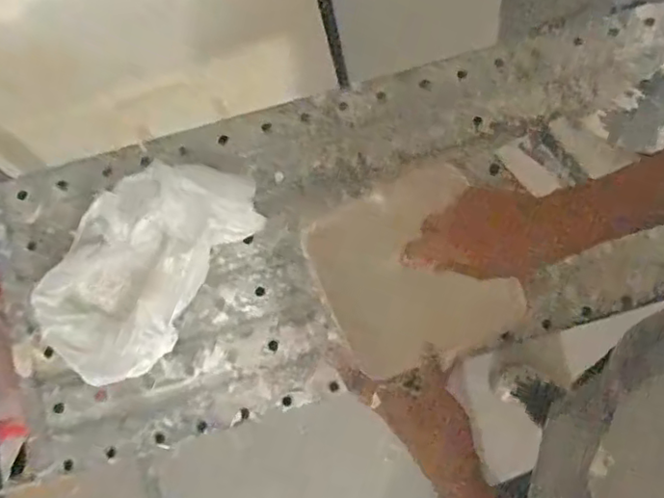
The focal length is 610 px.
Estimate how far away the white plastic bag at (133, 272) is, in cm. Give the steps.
Edge pixels: (245, 177), (90, 386)
Real span ≈ 30.1 cm
Span in the image = √((245 − 90)² + (386 − 177)²) = 260 px
Depth = focal length × real span / span in the image = 610 × 30.1 / 260 = 70.6 cm
